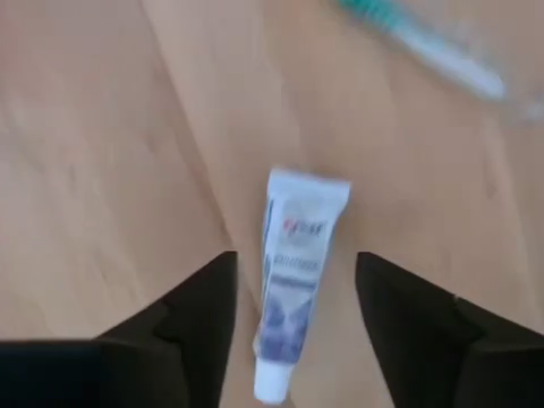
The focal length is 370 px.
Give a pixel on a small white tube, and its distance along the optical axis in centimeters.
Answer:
(295,266), 15.9 centimeters

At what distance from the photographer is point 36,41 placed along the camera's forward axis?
5.90 inches

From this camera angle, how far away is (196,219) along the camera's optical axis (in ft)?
0.547

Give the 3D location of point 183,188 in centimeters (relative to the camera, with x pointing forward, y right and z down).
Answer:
(16.5, -4.0, -0.7)

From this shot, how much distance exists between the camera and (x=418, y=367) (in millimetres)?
73

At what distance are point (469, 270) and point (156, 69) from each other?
179mm

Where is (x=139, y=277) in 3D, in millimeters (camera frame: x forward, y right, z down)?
(166, -61, 33)

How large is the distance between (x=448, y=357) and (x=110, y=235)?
5.66 inches

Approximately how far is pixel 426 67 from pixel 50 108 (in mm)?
170

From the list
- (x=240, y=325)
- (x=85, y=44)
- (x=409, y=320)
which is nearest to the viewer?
(x=409, y=320)

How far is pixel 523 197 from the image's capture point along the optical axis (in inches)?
7.38

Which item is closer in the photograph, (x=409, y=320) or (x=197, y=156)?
(x=409, y=320)

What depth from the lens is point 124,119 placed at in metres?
0.158

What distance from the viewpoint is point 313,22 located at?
16.4 cm

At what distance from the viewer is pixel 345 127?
0.171m

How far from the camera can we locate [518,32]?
178mm

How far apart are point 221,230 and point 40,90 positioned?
97 mm

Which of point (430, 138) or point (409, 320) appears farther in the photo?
point (430, 138)
